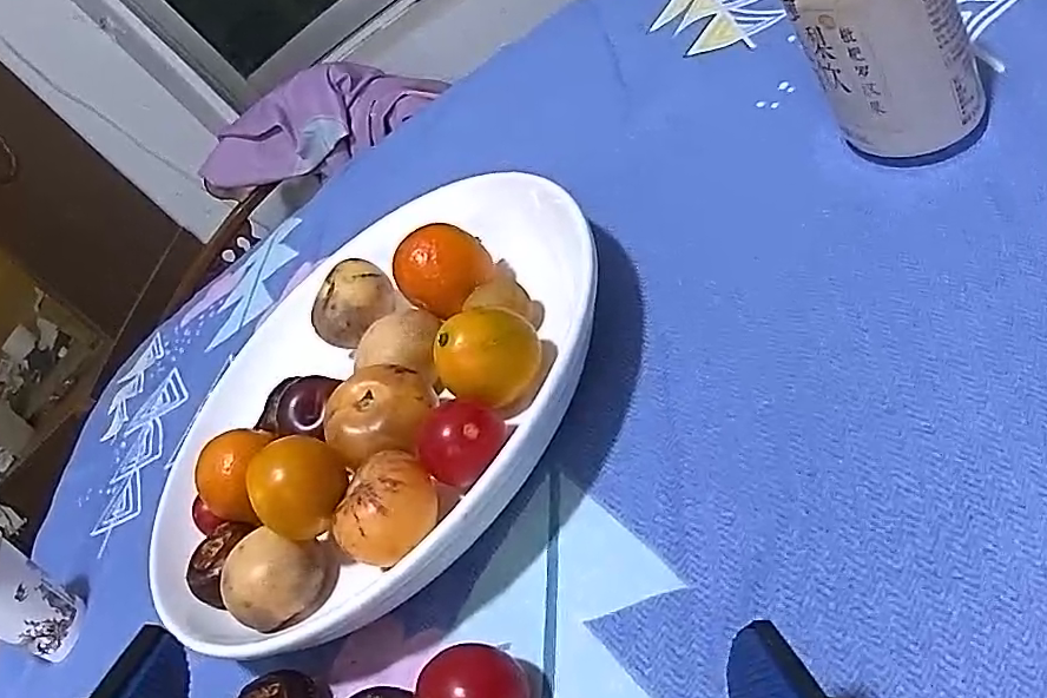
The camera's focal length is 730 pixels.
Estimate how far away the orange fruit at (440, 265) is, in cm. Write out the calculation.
True size ≈ 3.8 cm
Endpoints: (408, 298), (470, 235)
Apparent size = sqrt((470 - 408)^2 + (298 - 235)^2) = 88 px
Distance from the camera = focal length * true size / apparent size = 730 * 3.8 / 88 = 31.5 cm
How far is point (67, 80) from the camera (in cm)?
124.1
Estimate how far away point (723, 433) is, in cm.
21.4
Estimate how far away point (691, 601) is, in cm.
18.8
